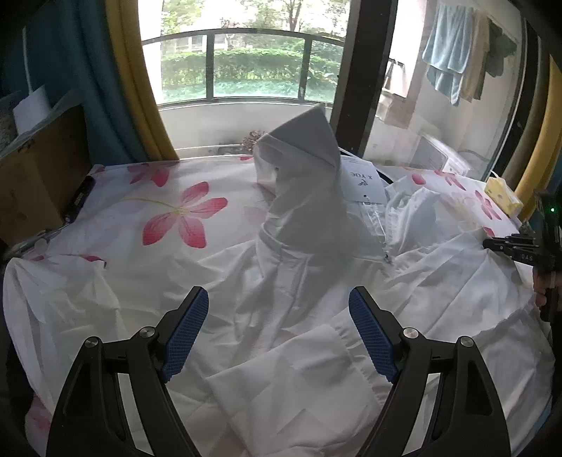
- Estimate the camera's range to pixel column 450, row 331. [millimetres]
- ~149 millimetres
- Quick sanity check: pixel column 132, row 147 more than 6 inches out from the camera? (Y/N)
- Y
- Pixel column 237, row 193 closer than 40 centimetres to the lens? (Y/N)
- Y
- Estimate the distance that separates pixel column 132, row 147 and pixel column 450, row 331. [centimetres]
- ~46.3 centimetres
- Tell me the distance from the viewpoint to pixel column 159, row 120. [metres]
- ~0.227 metres
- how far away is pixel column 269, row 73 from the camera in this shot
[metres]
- ~1.385 metres
